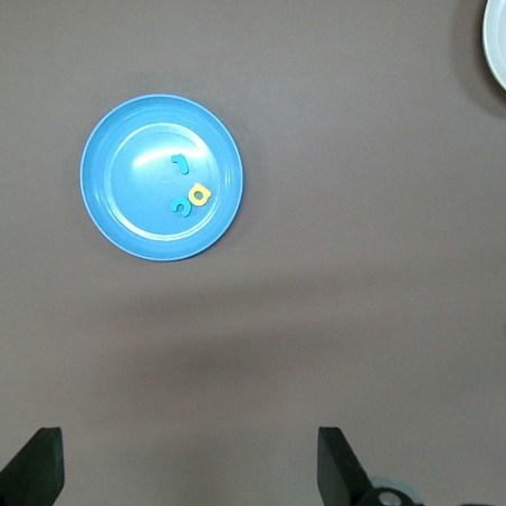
(1) Left or right of the claw is the blue plate @ (162, 168)?
Solution: left
(2) Estimate depth: the blue plate @ (162, 168).
Solution: 538 millimetres
